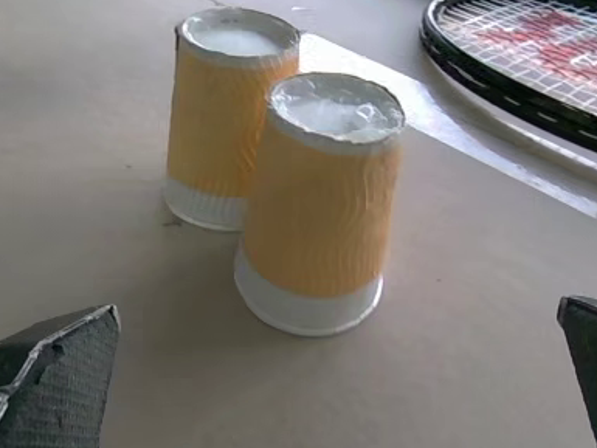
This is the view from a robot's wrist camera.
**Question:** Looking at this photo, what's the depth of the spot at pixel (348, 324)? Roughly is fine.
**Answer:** 240 mm.

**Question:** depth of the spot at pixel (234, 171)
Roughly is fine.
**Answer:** 278 mm.

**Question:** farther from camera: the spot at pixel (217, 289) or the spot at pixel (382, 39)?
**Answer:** The spot at pixel (382, 39).

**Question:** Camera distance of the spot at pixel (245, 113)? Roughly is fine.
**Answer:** 268 mm.

